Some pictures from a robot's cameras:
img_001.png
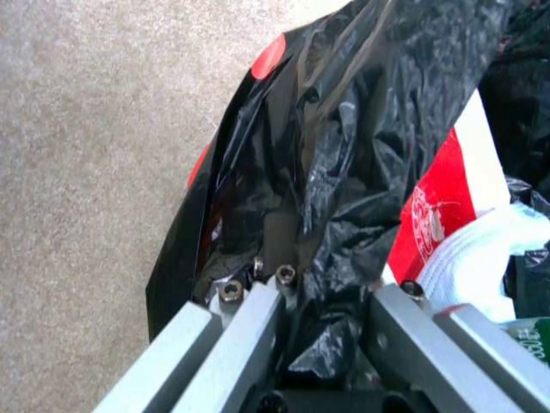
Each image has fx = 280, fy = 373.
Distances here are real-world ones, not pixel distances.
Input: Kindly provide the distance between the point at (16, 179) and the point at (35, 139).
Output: ~3.8cm
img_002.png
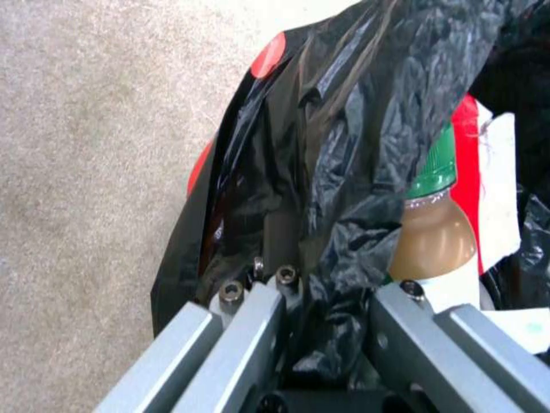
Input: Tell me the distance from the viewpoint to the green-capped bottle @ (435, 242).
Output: ~12.2cm
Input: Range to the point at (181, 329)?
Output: ~8.3cm
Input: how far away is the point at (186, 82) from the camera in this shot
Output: ~47.2cm
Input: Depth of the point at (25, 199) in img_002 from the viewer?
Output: ~30.0cm
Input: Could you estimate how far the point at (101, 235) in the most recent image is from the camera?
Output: ~33.5cm
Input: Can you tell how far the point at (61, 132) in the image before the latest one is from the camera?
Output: ~31.6cm
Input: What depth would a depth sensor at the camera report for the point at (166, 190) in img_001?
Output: ~34.9cm
